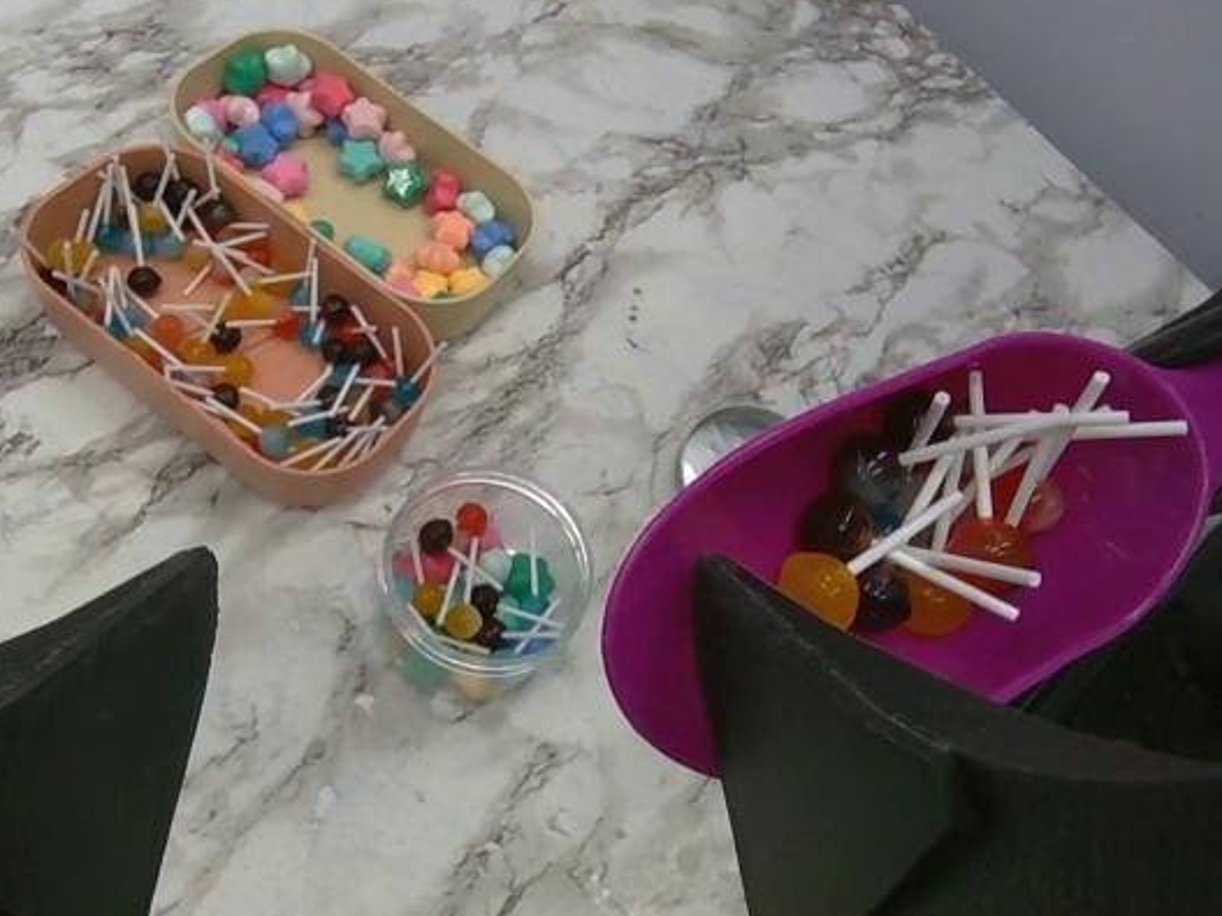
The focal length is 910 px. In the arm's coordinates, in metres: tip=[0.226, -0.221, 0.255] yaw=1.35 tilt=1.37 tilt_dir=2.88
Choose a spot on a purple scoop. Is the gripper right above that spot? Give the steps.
Purple scoop: at (1137, 495)
Going straight down, the gripper lands at: (350, 796)
Offset right in the image ≈ 0.127 m
Offset up in the image ≈ 0.021 m
Image right, in the arm's axes = (cos(yaw), sin(yaw)) = (cos(1.35), sin(1.35)) = (0.219, 0.976)
Image up, in the arm's axes = (-sin(yaw), cos(yaw)) = (-0.976, 0.219)
Move = offset right × image right + offset up × image up = 0.127 × (0.219, 0.976) + 0.021 × (-0.976, 0.219) = (0.007, 0.129) m
Goal = tip + move = (0.226, -0.221) + (0.007, 0.129) = (0.233, -0.092) m
Distance to move = √(0.007² + 0.129²) = 0.129 m
Lined up (within 0.02 m)? 0.129 ≥ 0.02, so no
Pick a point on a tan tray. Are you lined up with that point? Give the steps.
Tan tray: at (358, 207)
Going straight down, the gripper lands at: (350, 796)
Offset right in the image ≈ -0.019 m
Offset up in the image ≈ 0.292 m
Image right, in the arm's axes = (cos(yaw), sin(yaw)) = (cos(1.35), sin(1.35)) = (0.219, 0.976)
Image up, in the arm's axes = (-sin(yaw), cos(yaw)) = (-0.976, 0.219)
Move = offset right × image right + offset up × image up = -0.019 × (0.219, 0.976) + 0.292 × (-0.976, 0.219) = (-0.289, 0.045) m
Goal = tip + move = (0.226, -0.221) + (-0.289, 0.045) = (-0.063, -0.176) m
Distance to move = √((-0.289)² + 0.045²) = 0.292 m
Lined up (within 0.02 m)? 0.292 ≥ 0.02, so no
